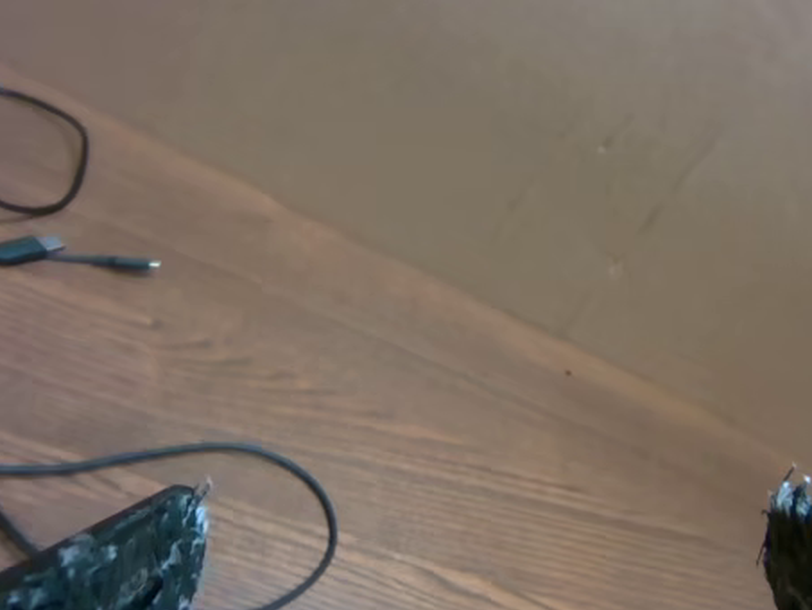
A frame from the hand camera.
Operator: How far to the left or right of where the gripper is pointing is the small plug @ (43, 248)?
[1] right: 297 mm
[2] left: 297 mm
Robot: [2] left: 297 mm
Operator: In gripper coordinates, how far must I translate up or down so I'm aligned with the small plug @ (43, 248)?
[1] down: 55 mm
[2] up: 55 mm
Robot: [1] down: 55 mm
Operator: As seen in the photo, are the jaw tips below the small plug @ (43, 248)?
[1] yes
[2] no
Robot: [1] yes
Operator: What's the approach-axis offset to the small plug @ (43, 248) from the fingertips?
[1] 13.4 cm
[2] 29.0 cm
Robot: [2] 29.0 cm
